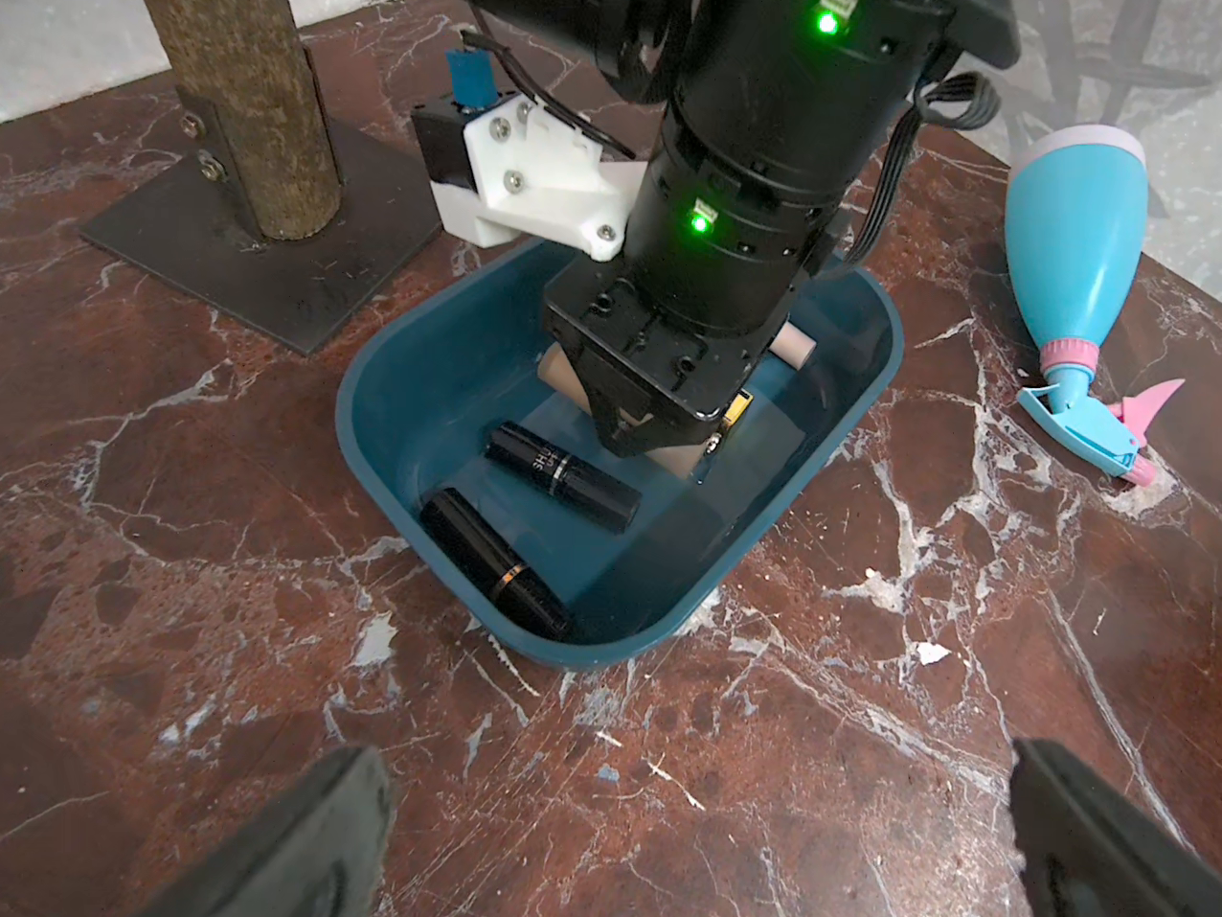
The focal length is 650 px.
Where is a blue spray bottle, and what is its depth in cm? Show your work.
Pixel: (1076, 201)
Edges: (1078, 126), (1107, 473)
Apparent size = sqrt((1107 - 1078)^2 + (473 - 126)^2) = 348 px
Actual size ≈ 21.2 cm
Depth = focal length * actual size / apparent size = 650 * 21.2 / 348 = 39.6 cm
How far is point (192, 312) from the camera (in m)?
0.326
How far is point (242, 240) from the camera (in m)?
0.349
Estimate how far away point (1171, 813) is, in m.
0.290
